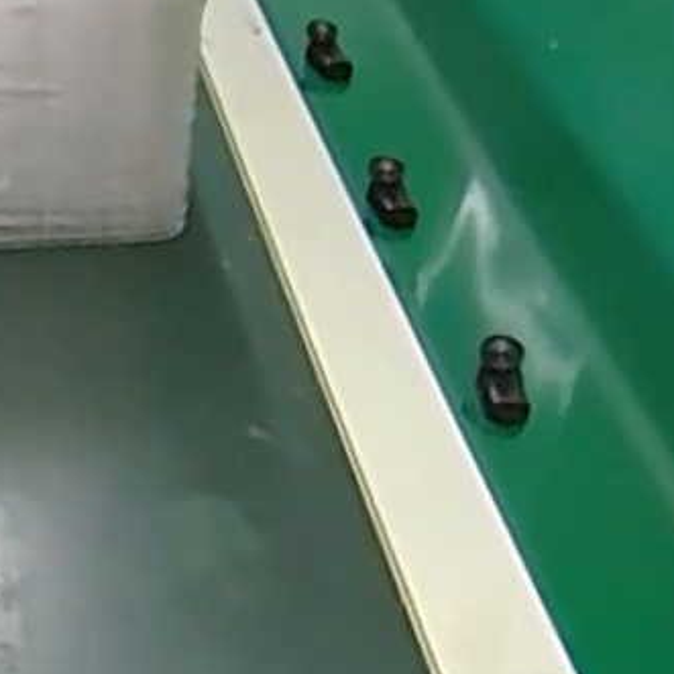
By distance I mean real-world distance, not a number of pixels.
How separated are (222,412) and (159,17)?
0.450 ft

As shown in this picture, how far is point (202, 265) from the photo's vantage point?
48.2cm

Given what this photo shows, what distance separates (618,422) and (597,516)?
8.5 centimetres

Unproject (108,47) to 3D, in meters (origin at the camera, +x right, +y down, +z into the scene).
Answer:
(-0.079, -0.099, 0.442)

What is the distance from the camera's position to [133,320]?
0.464 m

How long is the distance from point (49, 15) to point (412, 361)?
0.562ft

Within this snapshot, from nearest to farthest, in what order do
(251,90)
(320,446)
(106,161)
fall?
(320,446)
(106,161)
(251,90)

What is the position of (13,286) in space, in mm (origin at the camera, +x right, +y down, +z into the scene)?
(-120, -19, 466)

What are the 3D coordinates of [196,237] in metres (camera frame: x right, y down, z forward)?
(-0.055, -0.038, 0.492)

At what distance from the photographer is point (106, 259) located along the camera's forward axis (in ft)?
1.574

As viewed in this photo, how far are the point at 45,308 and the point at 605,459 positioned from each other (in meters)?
0.722

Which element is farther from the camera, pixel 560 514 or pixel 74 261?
pixel 560 514

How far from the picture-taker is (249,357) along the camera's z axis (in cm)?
45.0

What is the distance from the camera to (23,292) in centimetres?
46.7

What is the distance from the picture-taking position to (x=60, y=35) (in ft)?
1.419

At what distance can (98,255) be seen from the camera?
1.572ft

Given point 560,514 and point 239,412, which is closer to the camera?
point 239,412

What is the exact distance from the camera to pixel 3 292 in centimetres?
46.7

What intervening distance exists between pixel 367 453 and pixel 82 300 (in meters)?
0.129

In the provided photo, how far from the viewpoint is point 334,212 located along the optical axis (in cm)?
54.0

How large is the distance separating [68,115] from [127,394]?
101mm

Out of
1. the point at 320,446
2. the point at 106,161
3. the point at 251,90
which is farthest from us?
the point at 251,90
